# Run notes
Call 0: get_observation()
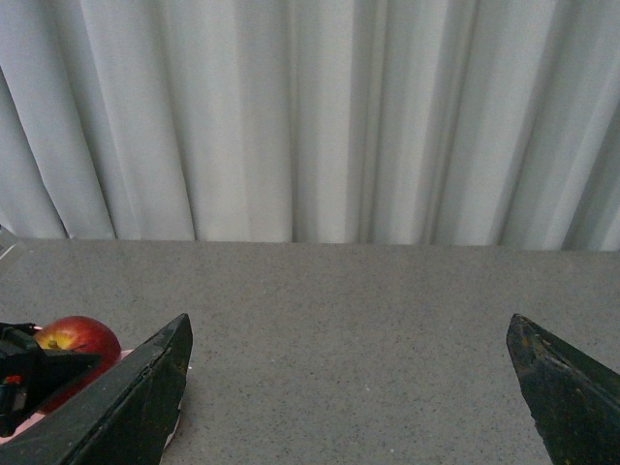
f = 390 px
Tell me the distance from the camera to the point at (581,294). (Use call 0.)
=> That's 0.558 meters.
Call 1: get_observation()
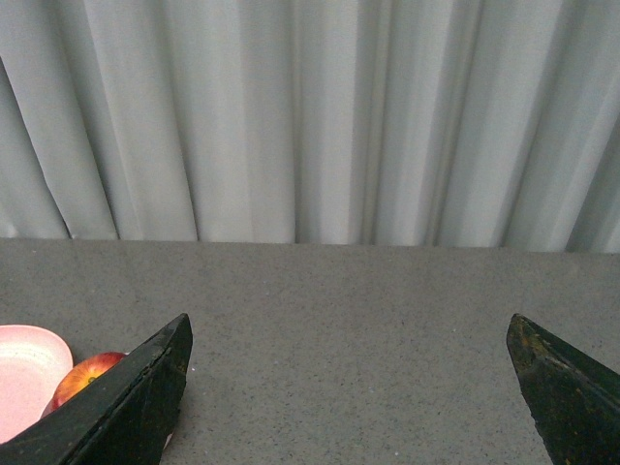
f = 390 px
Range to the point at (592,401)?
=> Estimated at 0.072 meters.
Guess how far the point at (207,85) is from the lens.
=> Depth: 0.546 meters.
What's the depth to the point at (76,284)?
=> It's about 0.578 meters away.
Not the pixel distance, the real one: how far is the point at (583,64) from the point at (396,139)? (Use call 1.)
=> About 0.277 meters.
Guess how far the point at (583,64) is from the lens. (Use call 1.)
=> The depth is 0.546 meters.
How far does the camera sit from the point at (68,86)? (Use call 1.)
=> Roughly 0.547 meters from the viewpoint.
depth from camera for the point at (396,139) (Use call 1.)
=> About 0.619 meters.
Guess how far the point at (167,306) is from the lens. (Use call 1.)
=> Its depth is about 0.533 meters.
